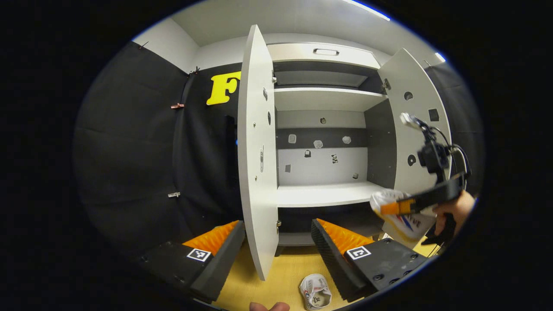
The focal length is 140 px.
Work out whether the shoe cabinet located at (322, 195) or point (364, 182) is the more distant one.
Point (364, 182).
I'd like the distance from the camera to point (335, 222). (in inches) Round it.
21 inches.
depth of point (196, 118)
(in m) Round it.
0.86 meters.
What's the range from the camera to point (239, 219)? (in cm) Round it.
87 centimeters.
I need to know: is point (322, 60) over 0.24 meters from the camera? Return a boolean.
True
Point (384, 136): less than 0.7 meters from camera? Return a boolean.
True
